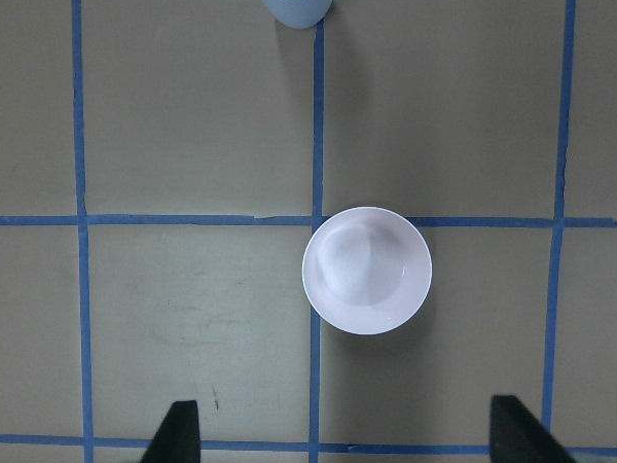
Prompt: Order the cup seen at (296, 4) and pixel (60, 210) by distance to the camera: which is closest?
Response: cup seen at (296, 4)

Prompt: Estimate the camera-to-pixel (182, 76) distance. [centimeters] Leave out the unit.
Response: 46.6

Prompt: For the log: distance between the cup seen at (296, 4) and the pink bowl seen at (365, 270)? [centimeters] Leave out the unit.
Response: 24.9

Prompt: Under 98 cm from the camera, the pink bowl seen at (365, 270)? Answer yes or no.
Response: yes

